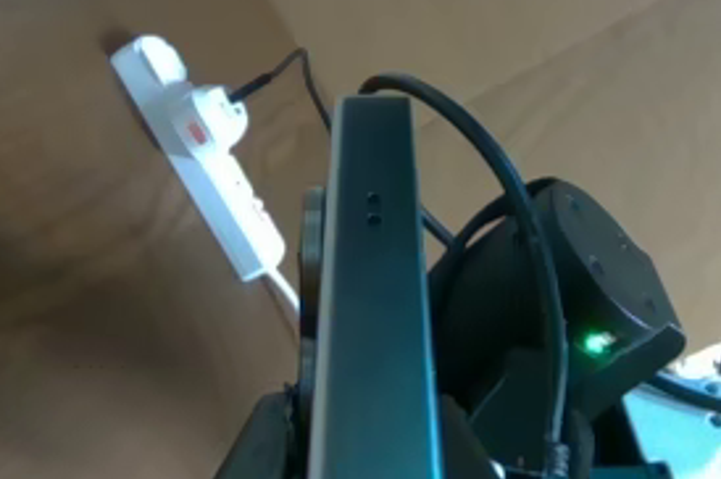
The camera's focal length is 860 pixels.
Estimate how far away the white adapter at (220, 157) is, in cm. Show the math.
Physical span ≈ 20.8 cm
Edges: (147, 39), (281, 256)
Span in the image = √((281 - 147)² + (256 - 39)²) = 255 px
Distance = focal length · physical span / span in the image = 860 · 20.8 / 255 = 70.1 cm
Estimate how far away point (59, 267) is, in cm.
50.2
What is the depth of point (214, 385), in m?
0.585
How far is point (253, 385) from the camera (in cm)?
63.1
